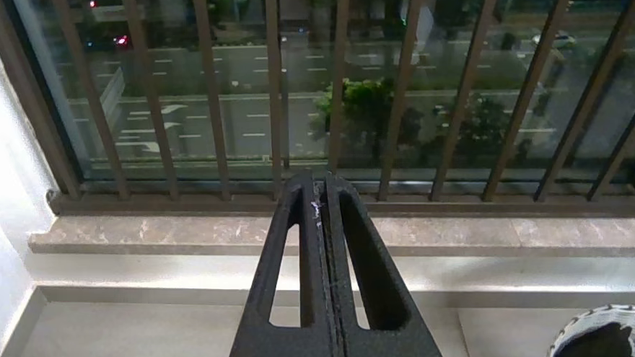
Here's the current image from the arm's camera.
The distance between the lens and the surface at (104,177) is 113.5 cm.
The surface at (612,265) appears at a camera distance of 119.8 cm.
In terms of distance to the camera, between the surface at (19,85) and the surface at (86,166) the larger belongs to the surface at (86,166).
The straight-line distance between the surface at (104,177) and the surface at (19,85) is 29.1 cm.
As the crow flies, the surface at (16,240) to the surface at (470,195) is 109.5 cm.
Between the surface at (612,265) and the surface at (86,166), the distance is 131.1 cm.
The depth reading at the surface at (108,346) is 114.3 cm.
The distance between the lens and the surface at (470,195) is 114.8 cm.
